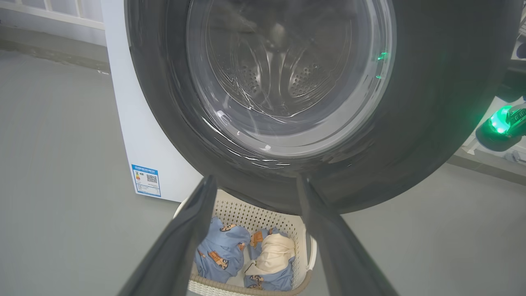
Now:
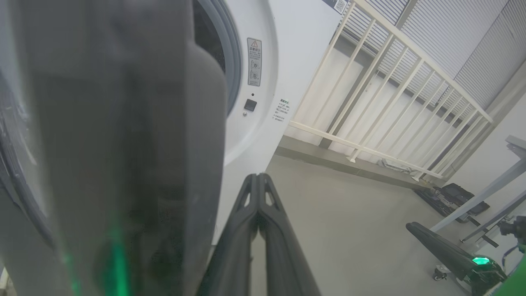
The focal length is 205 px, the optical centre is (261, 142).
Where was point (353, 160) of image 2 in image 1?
[473, 152]
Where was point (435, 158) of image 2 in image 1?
out of view
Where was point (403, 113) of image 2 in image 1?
out of view
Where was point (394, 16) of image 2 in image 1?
out of view
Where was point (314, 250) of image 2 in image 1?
[423, 250]
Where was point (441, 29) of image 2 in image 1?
out of view
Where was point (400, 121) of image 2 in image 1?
out of view
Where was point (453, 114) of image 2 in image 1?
out of view
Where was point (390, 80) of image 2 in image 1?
out of view
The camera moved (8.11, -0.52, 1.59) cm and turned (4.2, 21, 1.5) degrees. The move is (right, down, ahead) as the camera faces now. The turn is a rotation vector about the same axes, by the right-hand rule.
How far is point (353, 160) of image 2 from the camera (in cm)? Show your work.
In image 1: (473, 152)
Lens distortion: too large to triangulate
Depth ~ 161.1 cm
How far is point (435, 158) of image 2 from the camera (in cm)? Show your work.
In image 1: out of view, so can't triangulate
Depth ~ 188.8 cm
